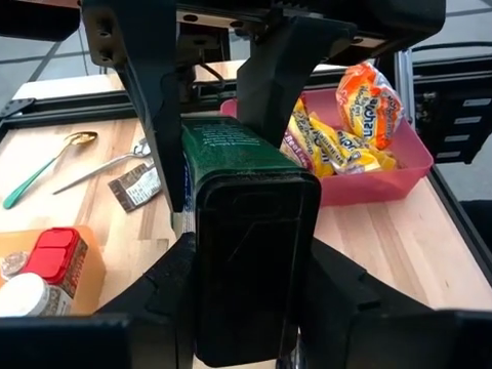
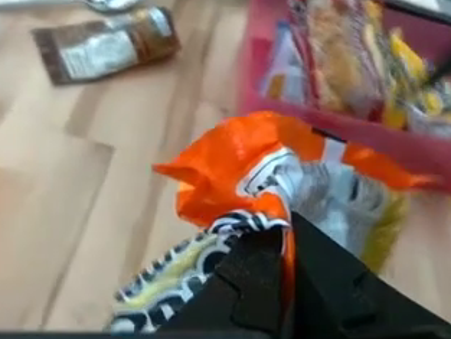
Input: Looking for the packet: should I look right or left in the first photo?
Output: Right
